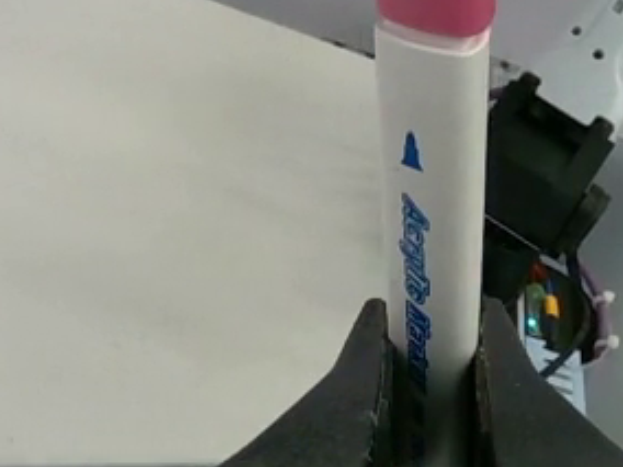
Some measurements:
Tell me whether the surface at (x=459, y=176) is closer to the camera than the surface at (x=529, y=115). Yes
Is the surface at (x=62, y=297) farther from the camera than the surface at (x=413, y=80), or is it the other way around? The surface at (x=62, y=297)
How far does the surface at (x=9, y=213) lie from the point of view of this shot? Roughly 0.507 meters
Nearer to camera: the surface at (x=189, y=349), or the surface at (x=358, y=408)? The surface at (x=358, y=408)
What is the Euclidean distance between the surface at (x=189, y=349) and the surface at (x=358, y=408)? Roughly 0.385 meters
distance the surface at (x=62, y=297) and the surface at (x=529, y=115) Roughly 0.266 meters
